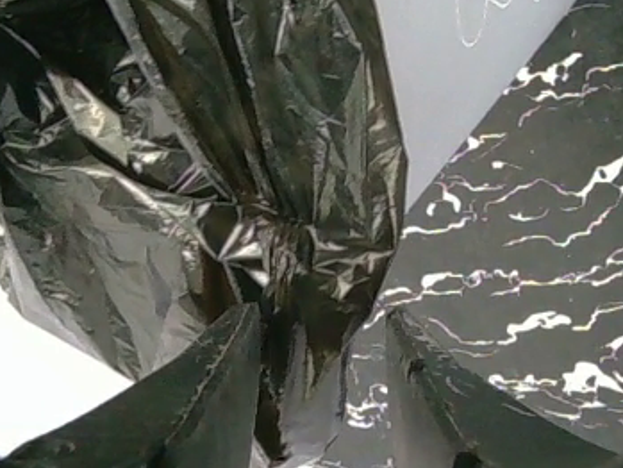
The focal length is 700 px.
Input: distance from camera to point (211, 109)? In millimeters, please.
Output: 136 mm
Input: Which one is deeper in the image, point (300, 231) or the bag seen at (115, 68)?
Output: the bag seen at (115, 68)
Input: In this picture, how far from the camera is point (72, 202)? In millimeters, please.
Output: 218 mm
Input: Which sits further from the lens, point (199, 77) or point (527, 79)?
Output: point (527, 79)
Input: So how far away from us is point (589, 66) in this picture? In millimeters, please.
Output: 376 mm
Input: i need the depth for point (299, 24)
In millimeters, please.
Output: 131 mm
